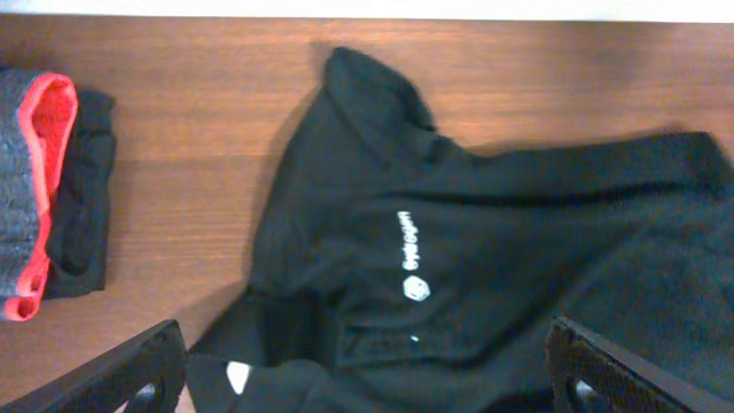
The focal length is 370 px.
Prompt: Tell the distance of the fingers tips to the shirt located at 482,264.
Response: 12.4 inches

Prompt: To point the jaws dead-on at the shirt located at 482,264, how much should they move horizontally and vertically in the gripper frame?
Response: right: 4.7 inches; down: 5.9 inches

